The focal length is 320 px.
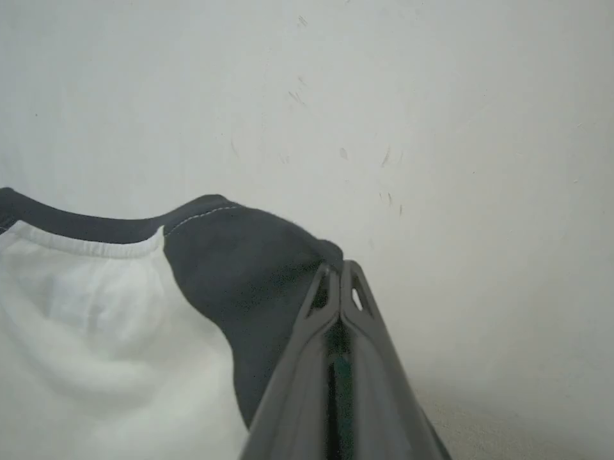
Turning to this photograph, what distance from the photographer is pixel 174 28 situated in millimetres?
499

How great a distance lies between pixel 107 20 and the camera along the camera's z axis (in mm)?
567

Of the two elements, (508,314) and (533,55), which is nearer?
(533,55)

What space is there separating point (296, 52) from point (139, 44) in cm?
31.0

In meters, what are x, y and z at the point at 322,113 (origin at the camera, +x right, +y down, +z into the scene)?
(0.020, -0.158, 0.424)

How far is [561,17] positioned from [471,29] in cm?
8.1

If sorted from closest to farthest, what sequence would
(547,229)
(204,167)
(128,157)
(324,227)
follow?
1. (547,229)
2. (324,227)
3. (204,167)
4. (128,157)

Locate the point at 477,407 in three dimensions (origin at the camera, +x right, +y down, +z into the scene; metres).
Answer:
(0.264, 0.277, 0.458)

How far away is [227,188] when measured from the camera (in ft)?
1.86

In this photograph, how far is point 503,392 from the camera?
430 mm

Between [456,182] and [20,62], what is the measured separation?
980 millimetres

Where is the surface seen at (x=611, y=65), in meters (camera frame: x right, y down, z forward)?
(0.285, -0.156, 0.255)

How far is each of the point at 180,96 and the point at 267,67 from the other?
7.26 inches

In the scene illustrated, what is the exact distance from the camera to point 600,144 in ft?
0.92

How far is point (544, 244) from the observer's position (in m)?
0.34

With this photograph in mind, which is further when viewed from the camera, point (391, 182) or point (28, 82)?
point (28, 82)

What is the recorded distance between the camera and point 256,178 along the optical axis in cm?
52.5

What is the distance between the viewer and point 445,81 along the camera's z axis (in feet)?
1.10

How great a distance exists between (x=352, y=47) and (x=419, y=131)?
0.13 metres

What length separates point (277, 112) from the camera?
0.46 m

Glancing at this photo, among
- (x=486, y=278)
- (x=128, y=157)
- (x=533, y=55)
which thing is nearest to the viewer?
(x=533, y=55)

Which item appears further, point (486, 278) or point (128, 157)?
point (128, 157)

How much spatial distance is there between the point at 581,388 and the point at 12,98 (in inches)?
51.54
